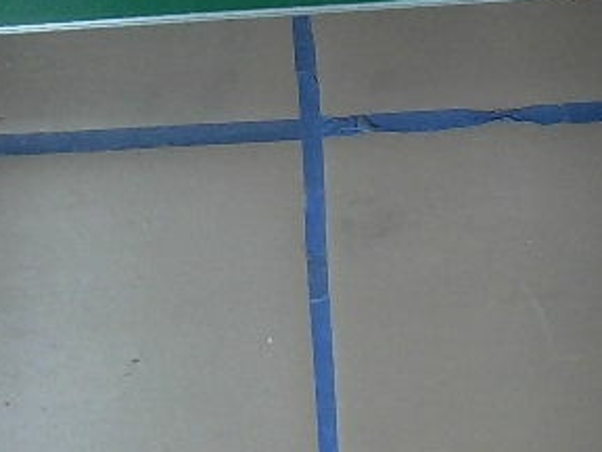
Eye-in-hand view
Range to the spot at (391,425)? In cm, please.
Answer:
~49.0 cm
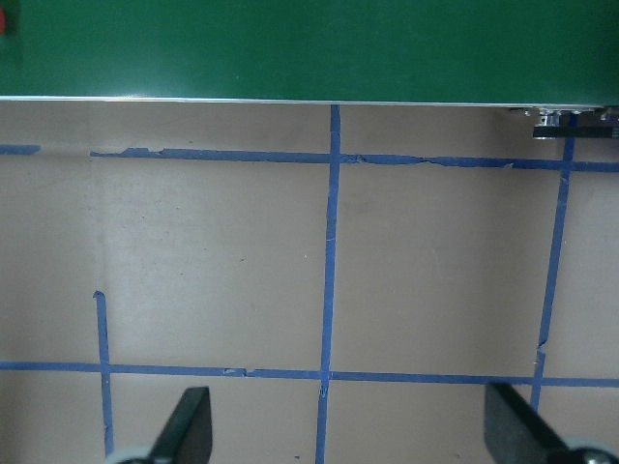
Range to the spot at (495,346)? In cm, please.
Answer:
~49.4 cm
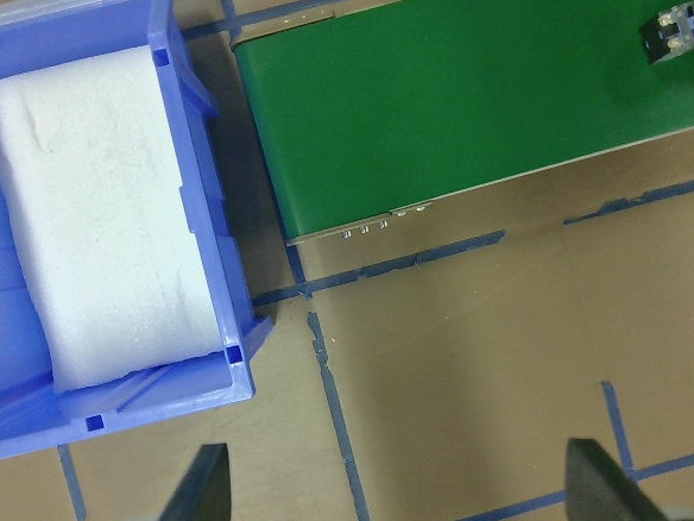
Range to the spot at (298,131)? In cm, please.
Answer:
~41.5 cm
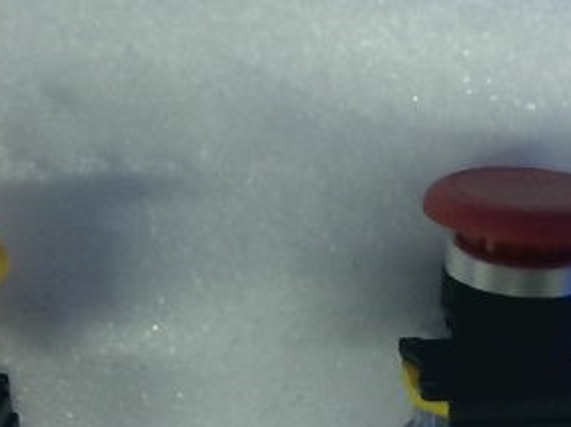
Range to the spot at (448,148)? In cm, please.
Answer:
~20.0 cm
